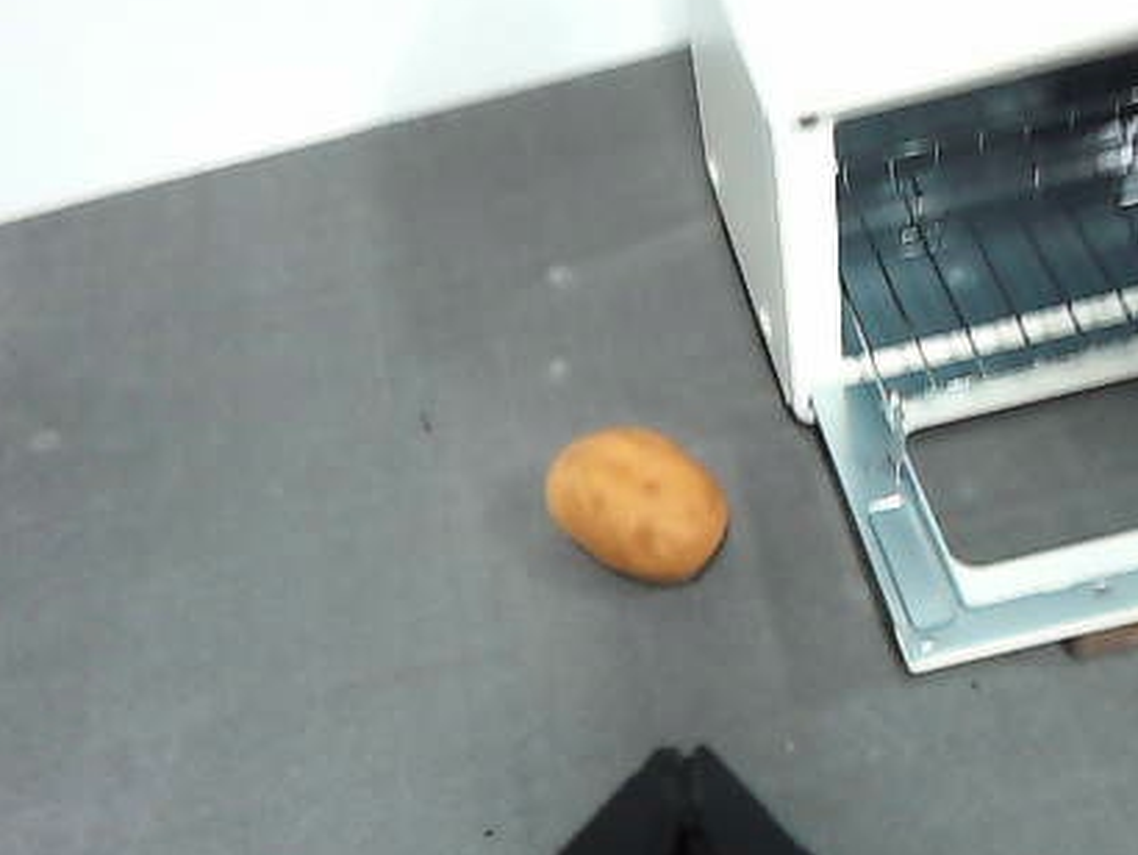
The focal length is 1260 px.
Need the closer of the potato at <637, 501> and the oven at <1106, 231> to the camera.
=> the potato
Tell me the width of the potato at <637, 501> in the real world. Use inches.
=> 3.4 inches
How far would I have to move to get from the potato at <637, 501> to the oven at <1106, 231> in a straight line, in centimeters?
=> 29.0 centimeters
